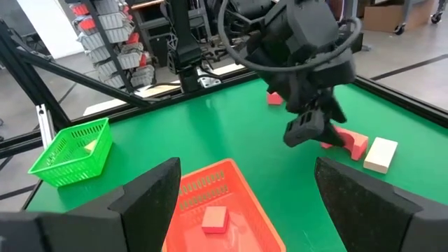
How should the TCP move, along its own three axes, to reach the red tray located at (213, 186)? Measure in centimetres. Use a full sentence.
The hand-frame displacement from the fingertips to the red tray located at (213, 186) is 2.6 centimetres left, 13.9 centimetres down and 17.7 centimetres forward.
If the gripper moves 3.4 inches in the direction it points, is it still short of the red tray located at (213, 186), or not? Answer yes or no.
Yes
